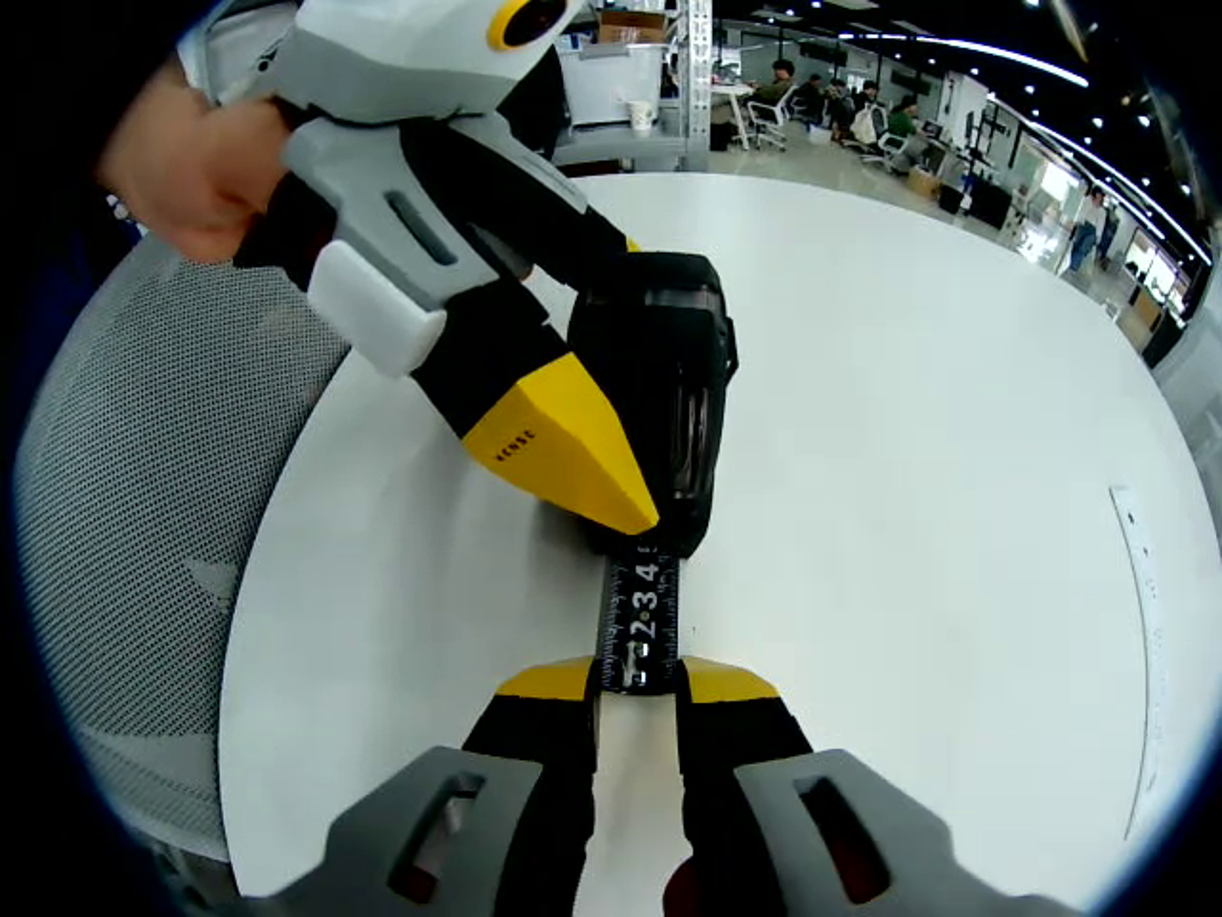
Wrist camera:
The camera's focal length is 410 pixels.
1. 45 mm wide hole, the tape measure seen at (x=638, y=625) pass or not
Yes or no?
yes
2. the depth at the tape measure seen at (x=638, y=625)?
112 mm
